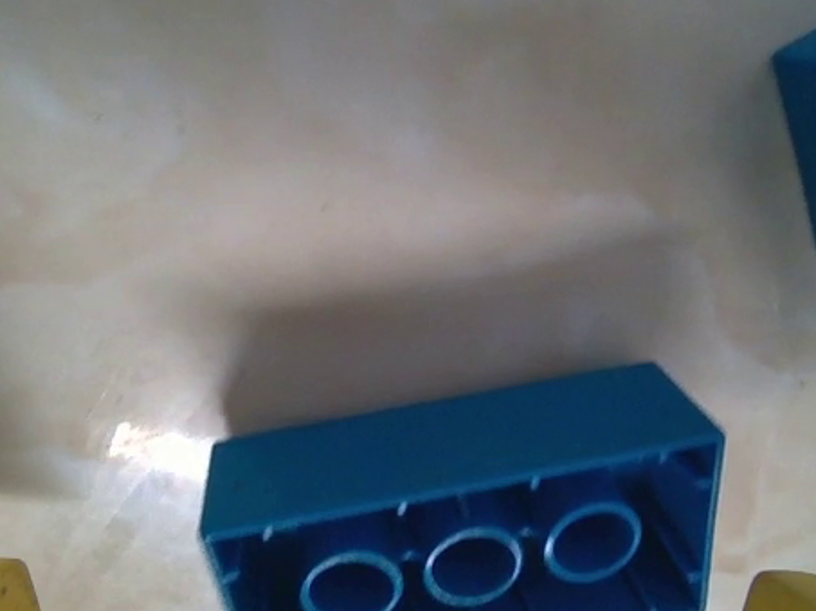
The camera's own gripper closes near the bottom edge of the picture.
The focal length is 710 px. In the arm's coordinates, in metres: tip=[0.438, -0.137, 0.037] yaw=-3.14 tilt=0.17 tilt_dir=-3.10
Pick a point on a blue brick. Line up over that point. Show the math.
Blue brick: at (393, 543)
Spot straight below the gripper: (390, 600)
Offset right in the image ≈ 0.000 m
Offset up in the image ≈ 0.009 m
Image right, in the arm's axes = (cos(yaw), sin(yaw)) = (cos(-3.14), sin(-3.14)) = (-1.000, -0.002)
Image up, in the arm's axes = (-sin(yaw), cos(yaw)) = (0.002, -1.000)
Move = offset right × image right + offset up × image up = 0.000 × (-1.000, -0.002) + 0.009 × (0.002, -1.000) = (0.000, -0.009) m
Target = tip + move = (0.438, -0.137) + (0.000, -0.009) = (0.438, -0.146) m
Length of the move = √(0.000² + (-0.009)²) = 0.009 m
Lined up before the move (within 0.02 m)? 0.009 < 0.02, so yes
